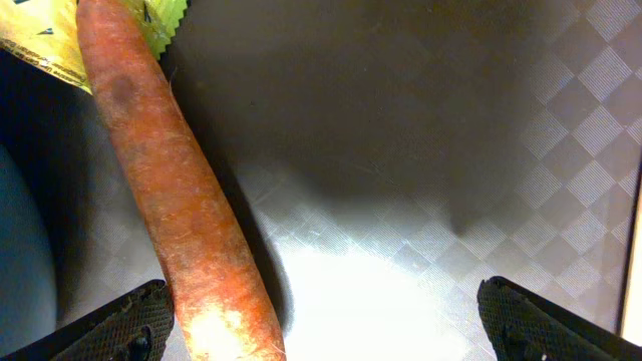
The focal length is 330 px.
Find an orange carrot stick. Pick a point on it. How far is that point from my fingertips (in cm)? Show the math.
Where the fingertips would meet: at (320, 296), depth ~ 9.5 cm
Orange carrot stick: at (226, 315), depth ~ 9.3 cm
Ahead = object depth - fingertip depth = 9.3 - 9.5 = -0.2 cm
Right of the fingertips ~ -2.7 cm
Down from the fingertips ~ 0.5 cm
Straight-line distance = sqrt(ahead**2 + right**2 + down**2) = sqrt((-0.2)**2 + (-2.7)**2 + 0.5**2) = 2.8 cm
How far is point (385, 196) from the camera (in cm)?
11.2
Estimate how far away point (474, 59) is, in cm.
10.1
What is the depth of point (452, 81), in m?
0.10
